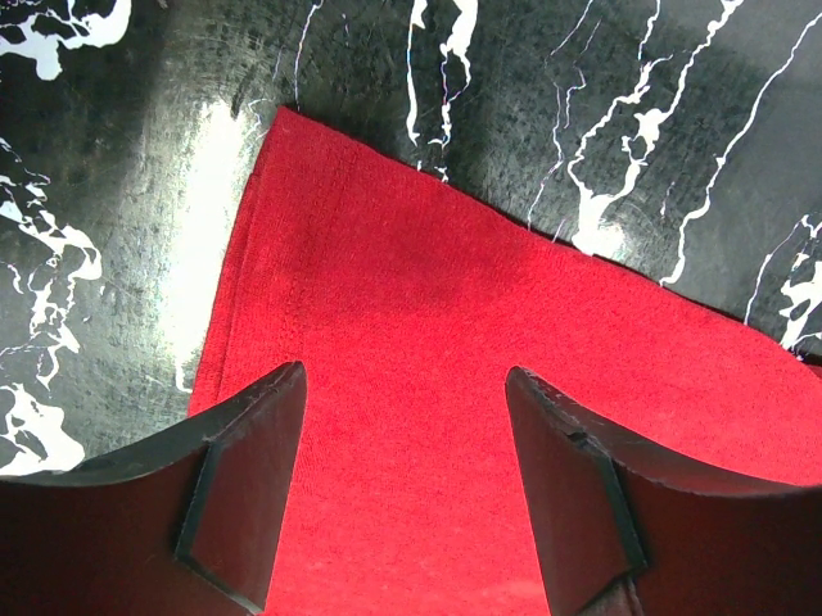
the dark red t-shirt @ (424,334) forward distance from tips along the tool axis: 1.1 inches
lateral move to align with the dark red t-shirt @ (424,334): Right by 0.2 inches
